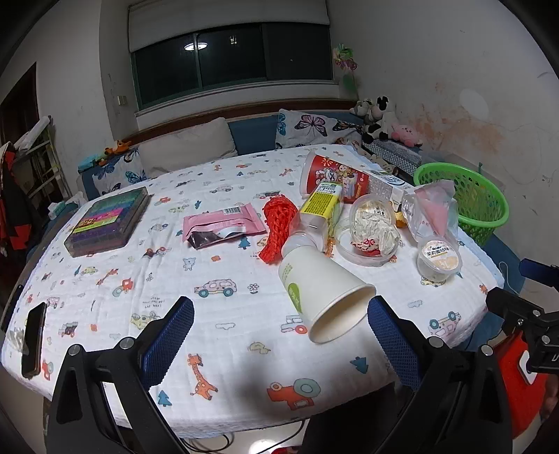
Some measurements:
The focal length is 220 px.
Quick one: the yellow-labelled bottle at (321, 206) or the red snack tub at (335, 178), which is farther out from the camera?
The red snack tub
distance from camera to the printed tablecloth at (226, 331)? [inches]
8.1 inches
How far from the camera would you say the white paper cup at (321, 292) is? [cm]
16.6 centimeters
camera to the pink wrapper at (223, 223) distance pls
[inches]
12.4 inches
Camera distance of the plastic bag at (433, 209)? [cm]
24.9 centimeters
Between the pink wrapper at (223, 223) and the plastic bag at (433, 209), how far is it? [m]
0.312 meters
